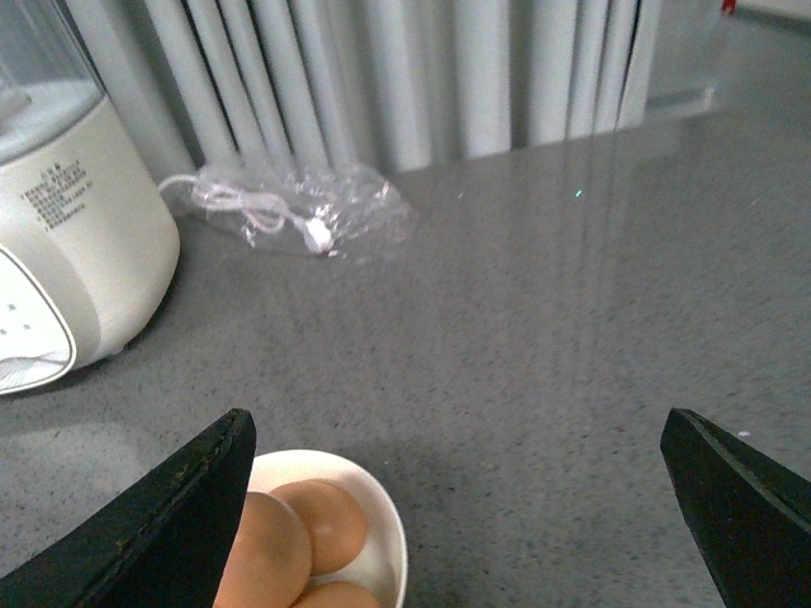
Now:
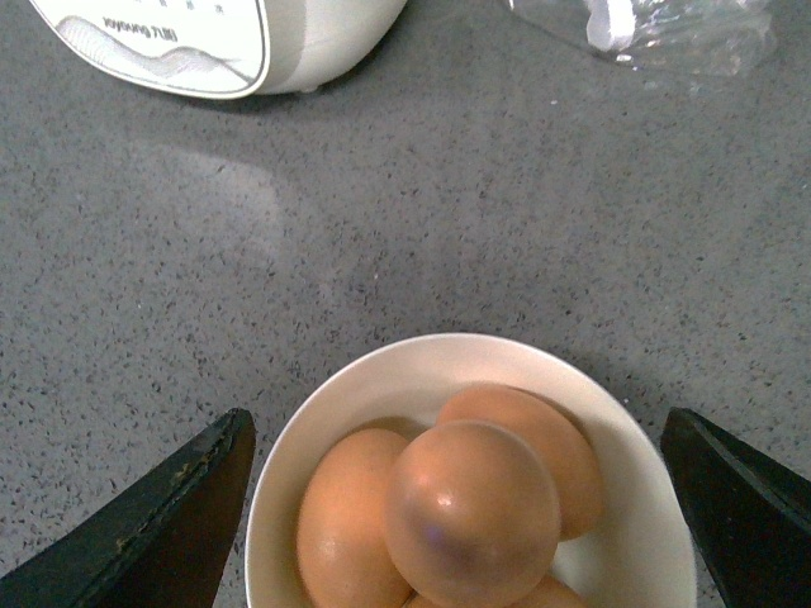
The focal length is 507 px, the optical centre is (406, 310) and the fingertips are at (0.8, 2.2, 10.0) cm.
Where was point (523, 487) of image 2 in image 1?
[283, 528]
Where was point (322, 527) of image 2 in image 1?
out of view
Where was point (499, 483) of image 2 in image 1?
[268, 529]
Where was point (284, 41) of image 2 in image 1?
[83, 328]
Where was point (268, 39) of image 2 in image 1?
[69, 332]
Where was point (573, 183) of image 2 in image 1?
[321, 342]
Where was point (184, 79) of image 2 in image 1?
[9, 381]
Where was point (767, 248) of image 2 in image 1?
[447, 334]
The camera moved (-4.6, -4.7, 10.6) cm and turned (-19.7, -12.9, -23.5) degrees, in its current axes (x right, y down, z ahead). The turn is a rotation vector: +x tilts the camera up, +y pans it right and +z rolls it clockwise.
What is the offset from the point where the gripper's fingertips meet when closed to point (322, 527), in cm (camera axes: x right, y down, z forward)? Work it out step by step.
Same point in image 1: out of view, so can't triangulate
Depth: about 14.1 cm
Right of the camera = (x - centre x) * depth / focal length = (322 - 406) * 14.1 / 507 = -2.3 cm
Down from the camera = (y - centre y) * depth / focal length = (527 - 310) * 14.1 / 507 = 6.0 cm
From the fingertips = (right, down, depth) - fingertips = (-2.3, 6.0, 14.1) - (0.8, 2.2, 10.0) = (-3.1, 3.8, 4.1) cm
Would the fingertips close on that exact spot? no
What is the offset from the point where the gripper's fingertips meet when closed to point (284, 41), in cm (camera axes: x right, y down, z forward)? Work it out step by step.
Same point in image 1: (83, 328)
Lens distortion: small, but the shift is too small to rely on once the turn is undone
Depth: about 24.6 cm
Right of the camera: about -6.0 cm
Down from the camera: about -13.2 cm
From the fingertips = (right, down, depth) - fingertips = (-6.0, -13.2, 24.6) - (0.8, 2.2, 10.0) = (-6.8, -15.4, 14.6) cm
Would the fingertips close on that exact spot? no
